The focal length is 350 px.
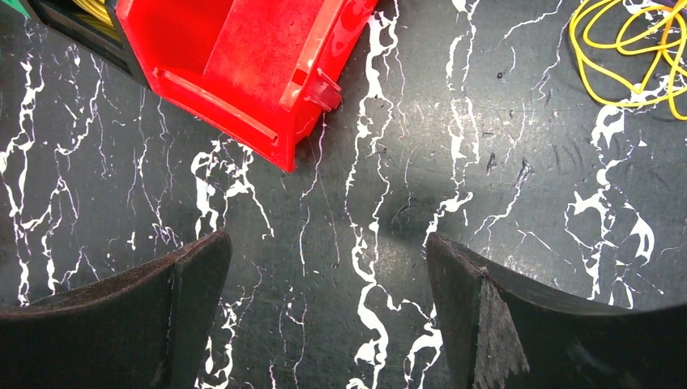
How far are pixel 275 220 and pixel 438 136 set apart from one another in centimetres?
13.6

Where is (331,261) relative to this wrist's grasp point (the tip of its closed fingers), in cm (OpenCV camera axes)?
(-0.2, 3.0, 11.6)

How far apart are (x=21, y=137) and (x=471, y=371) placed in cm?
42.0

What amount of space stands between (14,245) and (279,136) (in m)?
0.321

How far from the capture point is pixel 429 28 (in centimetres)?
23.5

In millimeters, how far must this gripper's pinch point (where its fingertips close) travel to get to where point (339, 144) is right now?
121

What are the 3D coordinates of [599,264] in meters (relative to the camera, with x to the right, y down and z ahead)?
(0.165, 0.043, 0.224)

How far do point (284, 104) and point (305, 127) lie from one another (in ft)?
0.166

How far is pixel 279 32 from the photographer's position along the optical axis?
0.831 ft

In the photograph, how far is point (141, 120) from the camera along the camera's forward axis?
29.3 cm

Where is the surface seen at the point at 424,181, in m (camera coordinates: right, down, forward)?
(0.056, -0.012, 0.245)

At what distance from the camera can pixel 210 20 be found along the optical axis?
0.814 feet

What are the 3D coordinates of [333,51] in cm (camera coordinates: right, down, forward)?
(-0.6, -8.3, 19.8)

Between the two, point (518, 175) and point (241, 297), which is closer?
point (518, 175)

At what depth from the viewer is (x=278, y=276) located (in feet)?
0.909

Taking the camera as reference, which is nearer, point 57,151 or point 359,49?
point 359,49

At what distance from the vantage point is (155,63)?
8.61 inches

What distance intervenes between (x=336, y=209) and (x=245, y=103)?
0.100 metres

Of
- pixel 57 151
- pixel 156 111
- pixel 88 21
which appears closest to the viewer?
pixel 88 21

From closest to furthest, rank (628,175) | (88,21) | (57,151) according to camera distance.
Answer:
(628,175) < (88,21) < (57,151)

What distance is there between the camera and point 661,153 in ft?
0.691

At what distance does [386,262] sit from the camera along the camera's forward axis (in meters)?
0.256

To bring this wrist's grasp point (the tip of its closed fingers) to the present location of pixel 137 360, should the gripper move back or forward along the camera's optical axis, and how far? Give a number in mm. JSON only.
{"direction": "back", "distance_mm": 68}

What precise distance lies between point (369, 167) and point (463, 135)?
0.068 meters

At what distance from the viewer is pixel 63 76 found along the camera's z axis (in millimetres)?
307

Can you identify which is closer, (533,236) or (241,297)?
(533,236)

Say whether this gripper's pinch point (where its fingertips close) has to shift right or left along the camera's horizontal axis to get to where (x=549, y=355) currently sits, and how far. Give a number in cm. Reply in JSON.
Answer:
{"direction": "right", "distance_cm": 4.4}
